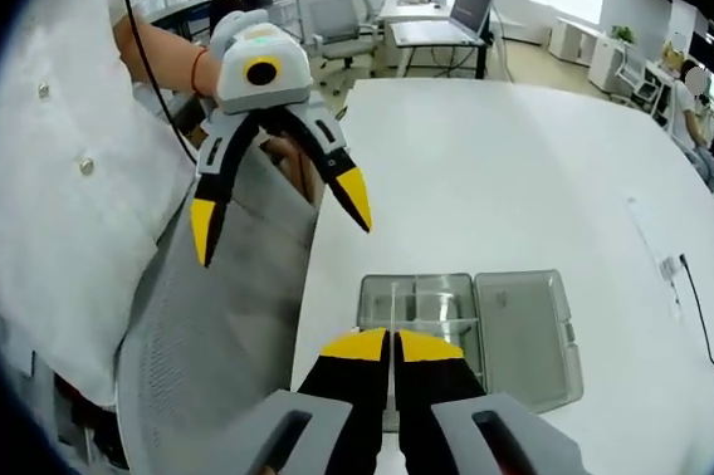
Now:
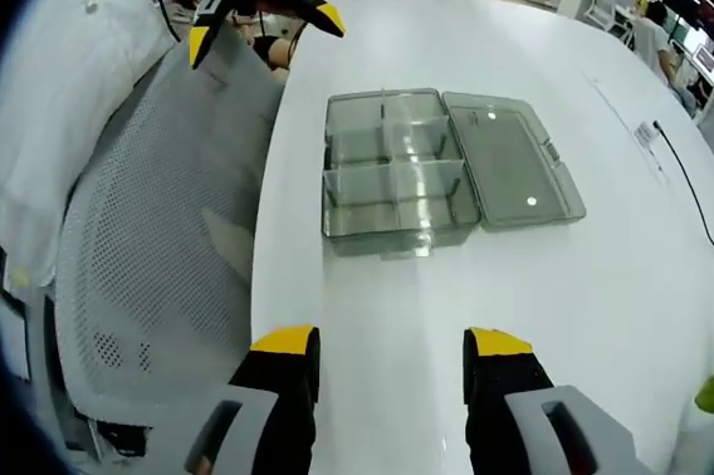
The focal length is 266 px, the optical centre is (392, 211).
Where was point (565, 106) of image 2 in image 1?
[596, 248]
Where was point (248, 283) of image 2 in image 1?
hidden
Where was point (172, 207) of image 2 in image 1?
[218, 370]
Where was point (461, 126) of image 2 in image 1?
[488, 315]
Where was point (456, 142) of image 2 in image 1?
[479, 338]
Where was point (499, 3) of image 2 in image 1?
[538, 90]
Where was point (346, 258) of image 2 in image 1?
hidden
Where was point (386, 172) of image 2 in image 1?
hidden
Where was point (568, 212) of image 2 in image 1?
[569, 395]
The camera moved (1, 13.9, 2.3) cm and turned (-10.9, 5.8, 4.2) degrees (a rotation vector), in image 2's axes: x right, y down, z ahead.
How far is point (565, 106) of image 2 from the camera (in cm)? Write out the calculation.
Match in image 1: (596, 248)
Lens distortion: too large to triangulate
Depth: about 33.2 cm
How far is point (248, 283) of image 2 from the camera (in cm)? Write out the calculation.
Match in image 1: hidden, so can't triangulate
Depth: about 21.9 cm
